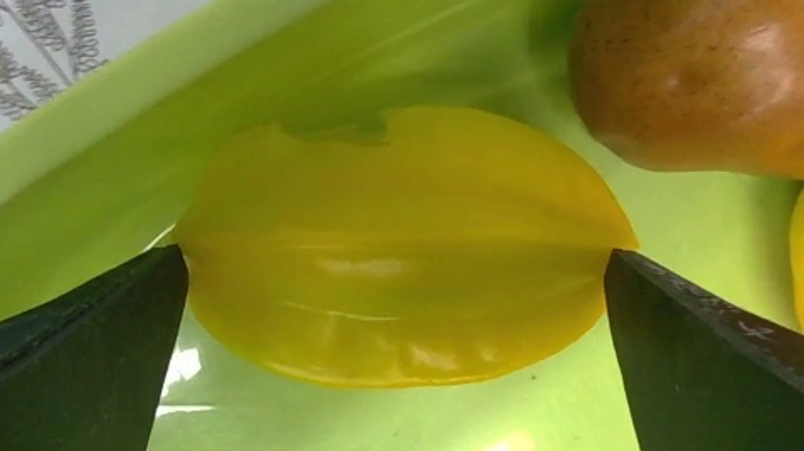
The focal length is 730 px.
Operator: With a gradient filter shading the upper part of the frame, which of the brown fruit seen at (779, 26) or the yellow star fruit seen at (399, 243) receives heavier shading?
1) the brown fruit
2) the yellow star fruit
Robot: 1
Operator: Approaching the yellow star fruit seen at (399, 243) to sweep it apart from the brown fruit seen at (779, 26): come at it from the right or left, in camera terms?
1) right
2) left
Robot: 1
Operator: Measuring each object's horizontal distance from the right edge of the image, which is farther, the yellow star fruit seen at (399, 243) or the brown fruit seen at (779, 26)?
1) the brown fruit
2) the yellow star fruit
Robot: 2
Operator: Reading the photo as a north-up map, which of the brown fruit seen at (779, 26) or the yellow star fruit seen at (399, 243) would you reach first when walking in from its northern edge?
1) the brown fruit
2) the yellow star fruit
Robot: 1
